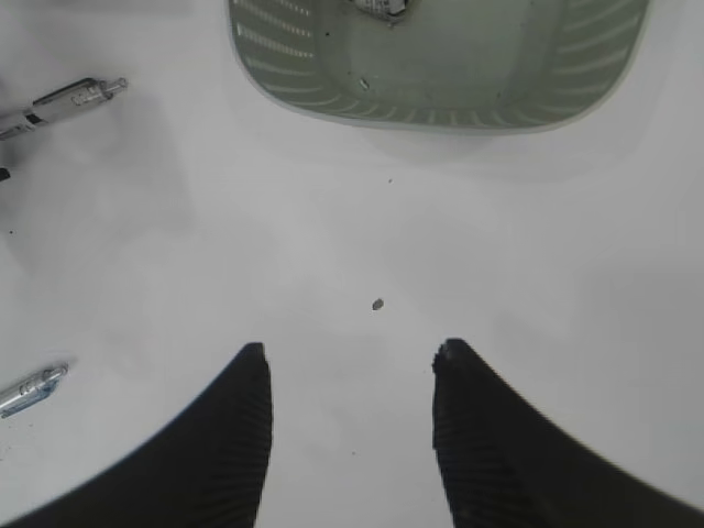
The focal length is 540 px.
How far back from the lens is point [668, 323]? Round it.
11 in.
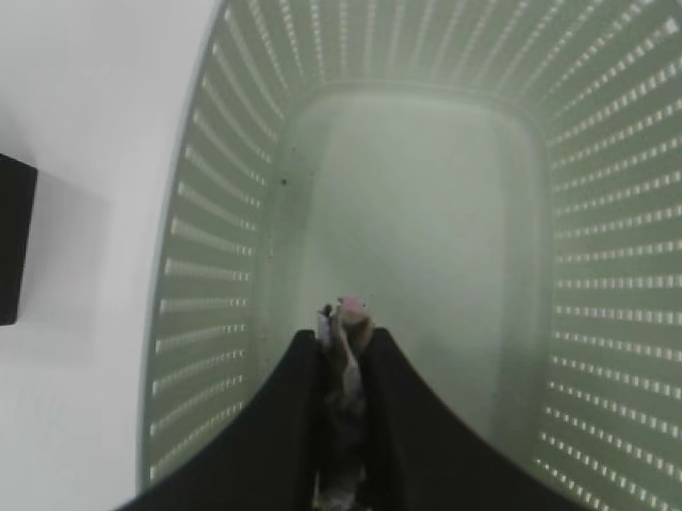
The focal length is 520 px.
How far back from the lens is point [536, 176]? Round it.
9 in.
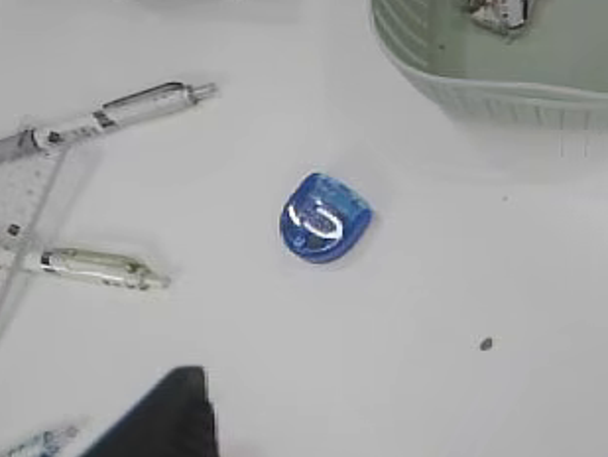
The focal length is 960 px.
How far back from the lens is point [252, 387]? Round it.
19 in.
